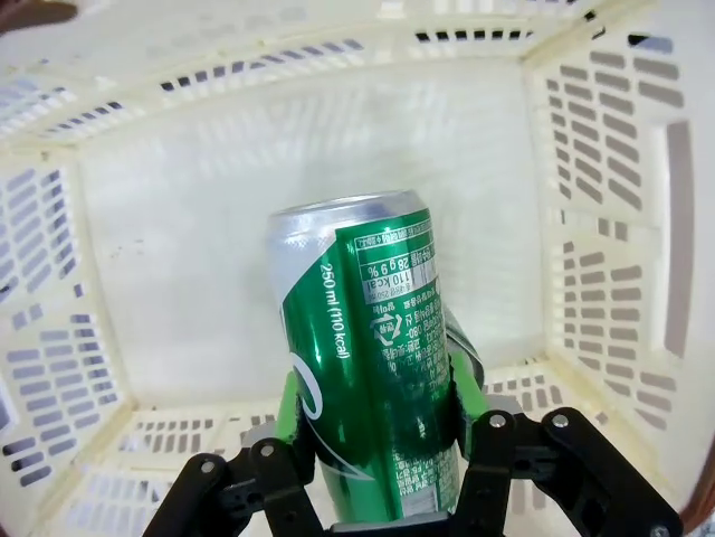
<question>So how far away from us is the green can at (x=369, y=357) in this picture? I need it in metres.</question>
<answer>0.108 m.</answer>
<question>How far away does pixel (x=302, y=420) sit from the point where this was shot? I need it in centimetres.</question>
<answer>12.1 cm.</answer>
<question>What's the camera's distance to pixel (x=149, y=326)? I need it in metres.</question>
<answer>0.299 m.</answer>
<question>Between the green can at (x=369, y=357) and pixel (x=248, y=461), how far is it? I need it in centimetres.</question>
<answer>4.5 cm.</answer>
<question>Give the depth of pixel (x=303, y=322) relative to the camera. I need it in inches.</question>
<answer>4.3 in.</answer>
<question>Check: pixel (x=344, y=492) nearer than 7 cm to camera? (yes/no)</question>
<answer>No.</answer>
